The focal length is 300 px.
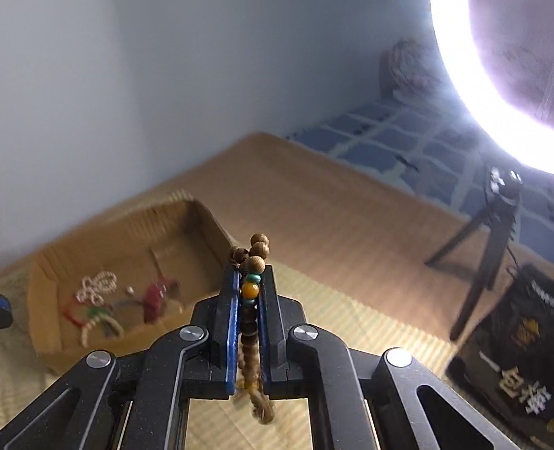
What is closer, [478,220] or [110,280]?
[478,220]

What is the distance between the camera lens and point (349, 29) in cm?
75.5

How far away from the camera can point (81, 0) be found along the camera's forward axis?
0.941ft

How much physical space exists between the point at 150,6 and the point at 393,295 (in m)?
0.57

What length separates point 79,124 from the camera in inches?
15.49

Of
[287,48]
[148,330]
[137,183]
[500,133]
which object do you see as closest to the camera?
[500,133]

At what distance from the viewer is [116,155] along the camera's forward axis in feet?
1.54

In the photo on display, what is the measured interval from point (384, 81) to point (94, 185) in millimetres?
1032

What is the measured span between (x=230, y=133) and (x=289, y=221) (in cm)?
28.1

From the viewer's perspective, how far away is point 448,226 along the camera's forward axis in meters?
0.46

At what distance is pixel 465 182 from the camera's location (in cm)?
58.7

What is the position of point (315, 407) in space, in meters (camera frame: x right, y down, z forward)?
(0.010, 0.042, 0.061)

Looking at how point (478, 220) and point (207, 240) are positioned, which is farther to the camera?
point (207, 240)

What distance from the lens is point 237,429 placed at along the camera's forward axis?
0.781 ft

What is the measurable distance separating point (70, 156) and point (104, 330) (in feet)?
0.97

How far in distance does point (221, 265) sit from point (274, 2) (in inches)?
22.18

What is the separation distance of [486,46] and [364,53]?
2.682 feet

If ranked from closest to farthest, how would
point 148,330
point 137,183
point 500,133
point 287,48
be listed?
point 500,133 < point 148,330 < point 137,183 < point 287,48

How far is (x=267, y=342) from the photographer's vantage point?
0.263 feet

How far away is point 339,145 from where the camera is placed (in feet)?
2.32

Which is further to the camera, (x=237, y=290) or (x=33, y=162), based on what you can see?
(x=33, y=162)

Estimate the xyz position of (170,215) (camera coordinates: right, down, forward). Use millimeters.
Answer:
(-149, -12, 406)

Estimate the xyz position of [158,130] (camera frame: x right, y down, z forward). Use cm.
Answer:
(-21.8, -17.3, 51.0)
